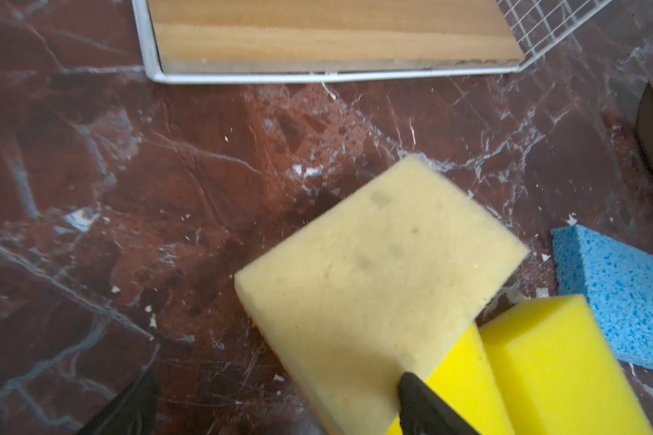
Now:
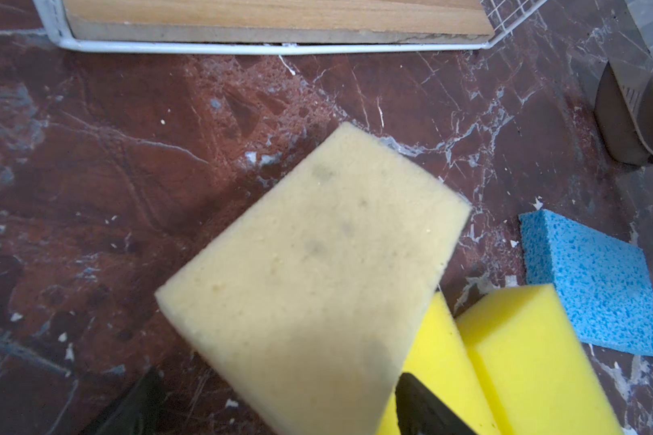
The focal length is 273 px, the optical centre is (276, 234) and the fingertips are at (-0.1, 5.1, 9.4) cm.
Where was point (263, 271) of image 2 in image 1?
[317, 273]
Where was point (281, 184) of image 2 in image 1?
[341, 204]
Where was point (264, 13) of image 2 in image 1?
[312, 48]
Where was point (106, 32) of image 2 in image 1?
[186, 68]
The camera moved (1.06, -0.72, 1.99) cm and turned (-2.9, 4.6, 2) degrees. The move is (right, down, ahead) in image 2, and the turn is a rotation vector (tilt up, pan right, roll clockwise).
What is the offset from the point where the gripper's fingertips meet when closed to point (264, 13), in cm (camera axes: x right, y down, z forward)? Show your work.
In image 1: (312, 48)
Lens distortion: small
Corrected for the turn = (312, 48) rotated by (2.9, -4.6, -2) degrees = (284, 28)
Parallax in x = 284 − 264 = 20 px
Pixels from centre = 284 − 276 = 8 px
Depth = (focal length × move right − pixels from centre × move ahead) / parallax = (273 × 1.06 − 8 × 1.99) / 20 = (289.38 − 15.92) / 20 = 273.46 / 20 = 13.7 cm
Right of the camera ≈ -0.6 cm
Down from the camera ≈ -10.4 cm
From the fingertips = (right, down, depth) − fingertips = (-0.6, -10.4, 13.7) − (-0.1, 5.1, 9.4) = (-0.5, -15.5, 4.3) cm
Between the fingers? no
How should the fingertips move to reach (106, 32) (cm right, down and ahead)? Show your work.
In image 1: (186, 68)
Lens distortion: small
Corrected for the turn = (186, 68) rotated by (2.9, -4.6, -2) degrees = (151, 47)
Parallax in x = 151 − 106 = 45 px
Pixels from centre = 151 − 276 = -125 px
Depth = (focal length × move right − pixels from centre × move ahead) / parallax = (273 × 1.06 − (-125) × 1.99) / 45 = (289.38 − (-248.75)) / 45 = 538.13 / 45 = 12.0 cm
Right of the camera ≈ -7.5 cm
Down from the camera ≈ -8.3 cm
From the fingertips = (right, down, depth) − fingertips = (-7.5, -8.3, 12.0) − (-0.1, 5.1, 9.4) = (-7.4, -13.4, 2.6) cm
Between the fingers? no
